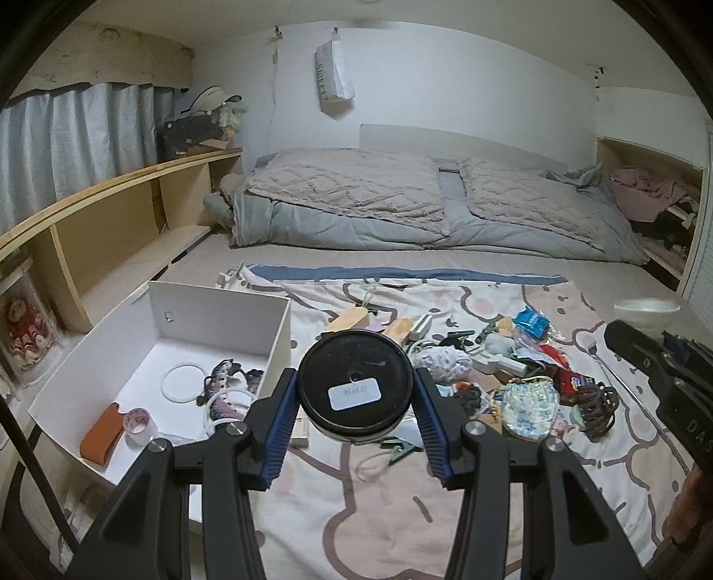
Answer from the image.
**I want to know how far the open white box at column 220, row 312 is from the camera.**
38.3 centimetres

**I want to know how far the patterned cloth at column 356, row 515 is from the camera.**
21.2 centimetres

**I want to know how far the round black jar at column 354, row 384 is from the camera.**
10.3 centimetres

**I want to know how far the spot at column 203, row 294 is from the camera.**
37.1 centimetres

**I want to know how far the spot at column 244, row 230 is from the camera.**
79.3 centimetres

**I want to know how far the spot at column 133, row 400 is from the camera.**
27.9 centimetres

